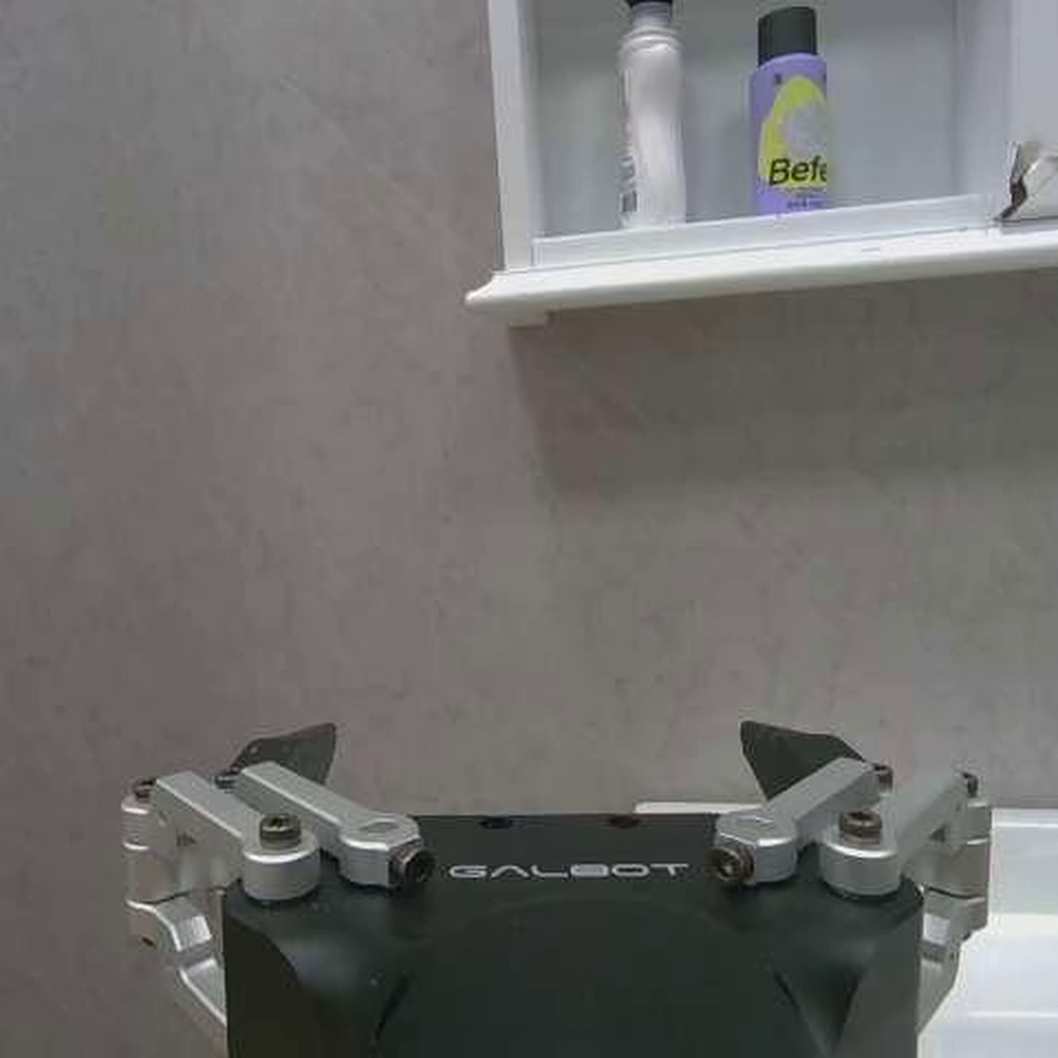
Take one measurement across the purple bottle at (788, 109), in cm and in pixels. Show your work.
True size ≈ 4.3 cm
Opposite edges: (752, 111), (827, 108)
Size in pixels = √((827 − 752)² + (111 − 108)²) = 75 px
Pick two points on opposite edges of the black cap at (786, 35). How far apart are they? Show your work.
True size ≈ 3.3 cm
Opposite edges: (759, 35), (816, 35)
Size in pixels = 816 − 759 = 57 px
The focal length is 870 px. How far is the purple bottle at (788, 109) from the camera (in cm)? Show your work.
Depth = focal length × true size / size in pixels = 870 × 4.3 / 75 = 49.9 cm
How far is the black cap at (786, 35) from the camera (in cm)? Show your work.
Depth = focal length × true size / size in pixels = 870 × 3.3 / 57 = 50.4 cm
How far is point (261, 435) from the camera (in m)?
0.694
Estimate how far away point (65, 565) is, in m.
0.748
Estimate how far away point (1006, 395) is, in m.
0.583
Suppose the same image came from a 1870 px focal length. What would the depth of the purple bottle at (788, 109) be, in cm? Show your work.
Depth = focal length × true size / size in pixels = 1870 × 4.3 / 75 = 107.2 cm
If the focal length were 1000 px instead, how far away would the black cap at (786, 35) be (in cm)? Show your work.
Depth = focal length × true size / size in pixels = 1000 × 3.3 / 57 = 57.9 cm
